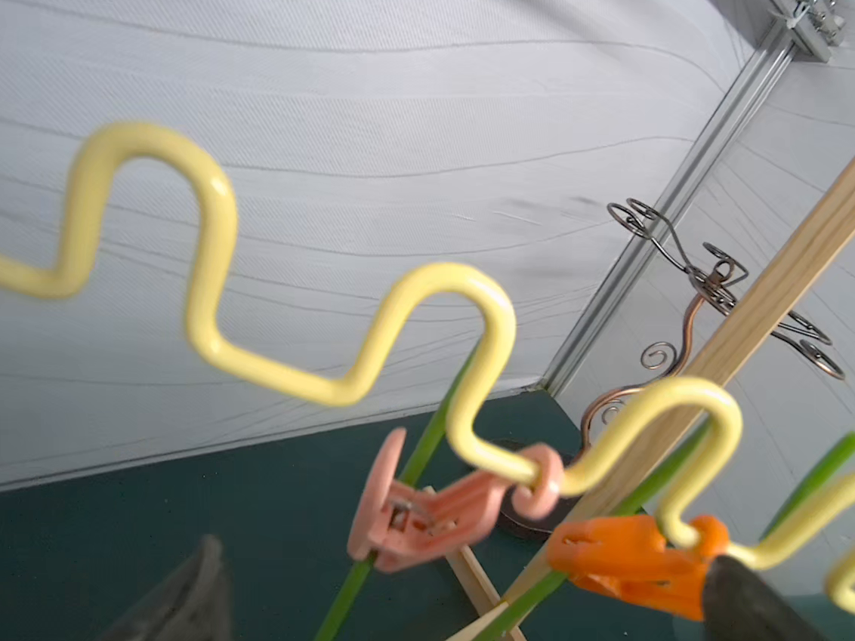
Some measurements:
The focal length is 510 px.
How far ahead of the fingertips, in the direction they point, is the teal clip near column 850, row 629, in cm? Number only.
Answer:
4.2
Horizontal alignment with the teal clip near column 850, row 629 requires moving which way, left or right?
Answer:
right
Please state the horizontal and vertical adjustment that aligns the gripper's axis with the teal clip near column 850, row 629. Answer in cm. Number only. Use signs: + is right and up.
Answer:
12.8, -8.2
